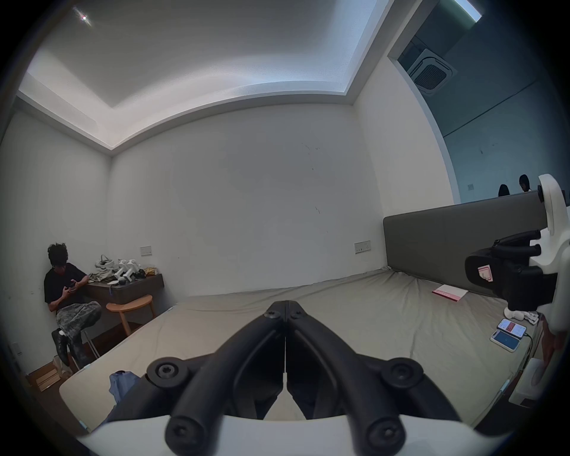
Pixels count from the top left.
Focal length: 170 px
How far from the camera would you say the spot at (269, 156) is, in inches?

58.4 in

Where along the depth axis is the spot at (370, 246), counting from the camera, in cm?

149.2 cm

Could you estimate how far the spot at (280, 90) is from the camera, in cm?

142.0 cm

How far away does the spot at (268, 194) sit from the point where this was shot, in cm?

147.0 cm

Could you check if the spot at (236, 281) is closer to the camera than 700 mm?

No

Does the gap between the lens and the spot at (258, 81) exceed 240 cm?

No

